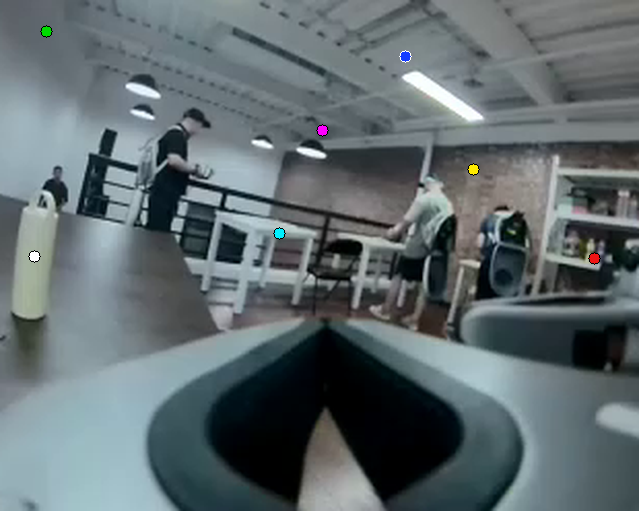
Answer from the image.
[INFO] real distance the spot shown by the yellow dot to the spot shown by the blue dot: 1.8 m.
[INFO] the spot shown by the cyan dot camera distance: 2.6 m.
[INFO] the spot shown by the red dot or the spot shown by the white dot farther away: The spot shown by the red dot.
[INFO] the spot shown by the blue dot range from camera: 3.0 m.
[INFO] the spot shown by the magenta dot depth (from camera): 5.1 m.
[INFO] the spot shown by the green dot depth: 2.3 m.
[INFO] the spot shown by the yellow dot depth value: 3.8 m.
